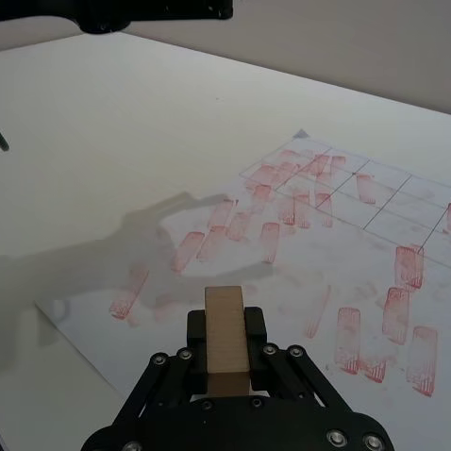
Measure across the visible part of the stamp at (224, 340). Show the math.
Real span ~ 1.7 cm
Opposite edges: (205, 341), (246, 340)
Span in the image = sqrt((246 - 205)**2 + (341 - 340)**2) = 41 px
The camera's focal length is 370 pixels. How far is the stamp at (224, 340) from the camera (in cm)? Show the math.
Depth = focal length * real span / span in the image = 370 * 1.7 / 41 = 15.3 cm
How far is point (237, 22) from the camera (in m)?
0.55
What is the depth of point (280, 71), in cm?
54.0
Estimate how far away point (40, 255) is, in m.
0.25
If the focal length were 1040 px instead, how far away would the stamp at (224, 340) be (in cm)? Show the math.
Depth = focal length * real span / span in the image = 1040 * 1.7 / 41 = 43.1 cm
